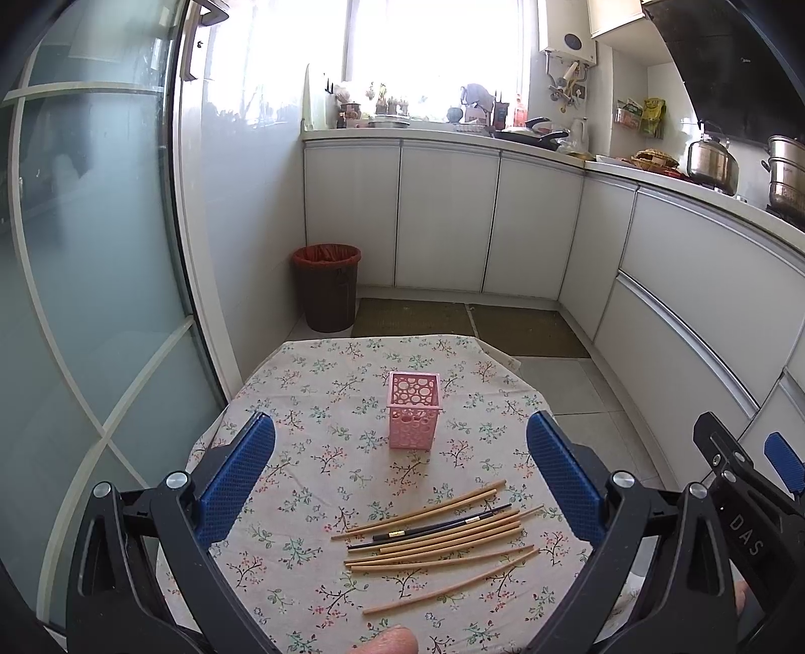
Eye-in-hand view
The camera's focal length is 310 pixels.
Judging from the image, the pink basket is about 4.7 inches long.
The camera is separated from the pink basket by 17.0 inches.
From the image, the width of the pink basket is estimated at 2.7 inches.
